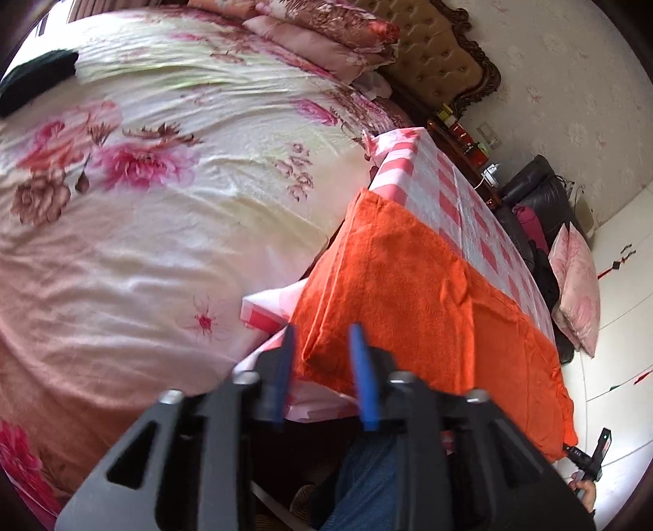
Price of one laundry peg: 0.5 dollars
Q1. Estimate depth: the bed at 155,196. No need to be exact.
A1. 23 cm

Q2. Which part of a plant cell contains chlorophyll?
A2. The chloroplasts

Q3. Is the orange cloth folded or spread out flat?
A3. The orange cloth is folded.

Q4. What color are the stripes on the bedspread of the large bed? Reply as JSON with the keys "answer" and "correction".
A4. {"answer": null, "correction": "The bedspread has no stripes; it has a floral pattern with pink flowers."}

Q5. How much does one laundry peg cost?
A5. One laundry peg costs 0.5 dollars.

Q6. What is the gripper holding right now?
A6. The gripper doesn't appear to be holding anything; its jaws are open.

